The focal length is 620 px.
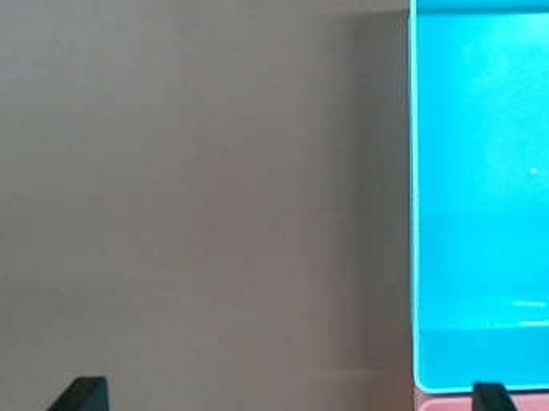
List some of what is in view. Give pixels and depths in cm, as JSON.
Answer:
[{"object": "blue bin", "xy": [415, 184], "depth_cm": 45.9}]

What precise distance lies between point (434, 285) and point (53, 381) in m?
0.376

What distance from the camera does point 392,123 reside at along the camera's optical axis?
1.790 feet

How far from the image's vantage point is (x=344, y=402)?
1.967 ft

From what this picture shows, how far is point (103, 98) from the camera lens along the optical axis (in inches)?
22.41

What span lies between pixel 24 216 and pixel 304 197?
26.0 centimetres

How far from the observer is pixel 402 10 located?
0.526 meters

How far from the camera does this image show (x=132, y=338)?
24.00 inches

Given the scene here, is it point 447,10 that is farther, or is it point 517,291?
point 517,291

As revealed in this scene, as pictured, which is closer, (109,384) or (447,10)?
(447,10)

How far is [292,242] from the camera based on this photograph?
576mm

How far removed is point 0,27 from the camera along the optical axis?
567mm

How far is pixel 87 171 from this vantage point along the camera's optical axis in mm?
584

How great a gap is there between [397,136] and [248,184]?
0.465 feet

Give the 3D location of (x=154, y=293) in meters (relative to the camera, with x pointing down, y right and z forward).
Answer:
(0.082, -0.111, 0.599)

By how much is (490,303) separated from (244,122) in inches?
11.15

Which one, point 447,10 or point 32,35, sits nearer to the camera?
point 447,10

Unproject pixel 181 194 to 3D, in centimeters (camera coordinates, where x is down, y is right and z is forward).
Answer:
(-1.1, -8.3, 57.8)
